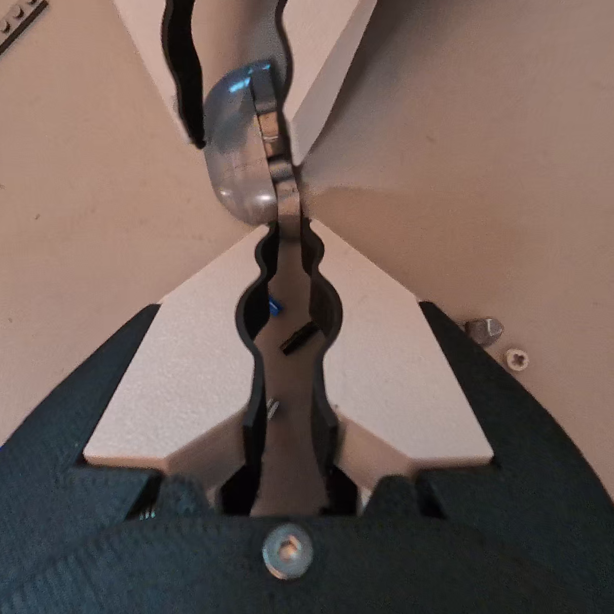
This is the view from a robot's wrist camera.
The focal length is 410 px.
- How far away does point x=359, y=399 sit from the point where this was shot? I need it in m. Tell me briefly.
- Depth: 0.075 m.
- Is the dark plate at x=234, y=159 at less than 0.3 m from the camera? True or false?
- true
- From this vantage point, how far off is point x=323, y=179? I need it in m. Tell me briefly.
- That's 0.154 m.
